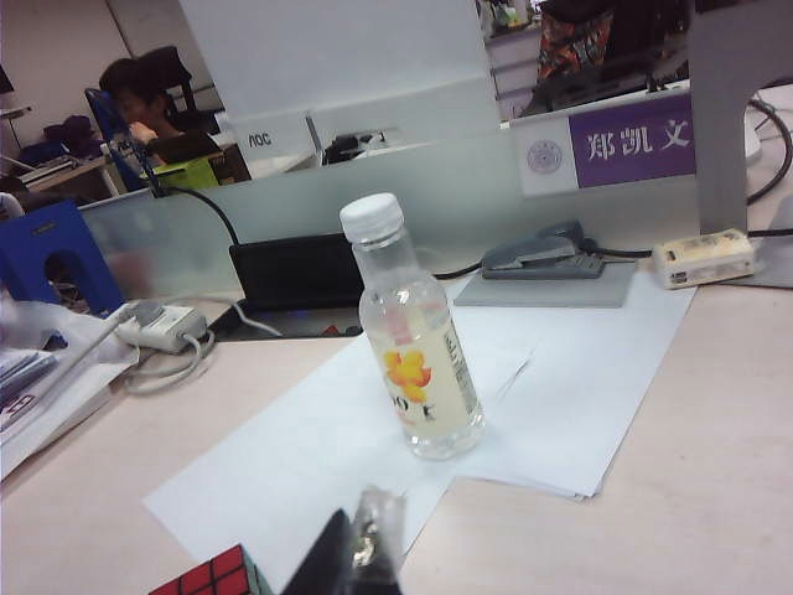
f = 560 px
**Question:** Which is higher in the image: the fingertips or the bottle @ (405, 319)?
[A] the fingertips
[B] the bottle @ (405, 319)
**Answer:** [B]

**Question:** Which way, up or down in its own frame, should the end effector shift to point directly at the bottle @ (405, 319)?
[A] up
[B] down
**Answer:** [B]

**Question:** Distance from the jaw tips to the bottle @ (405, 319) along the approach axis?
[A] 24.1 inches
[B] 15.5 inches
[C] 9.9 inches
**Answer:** [C]

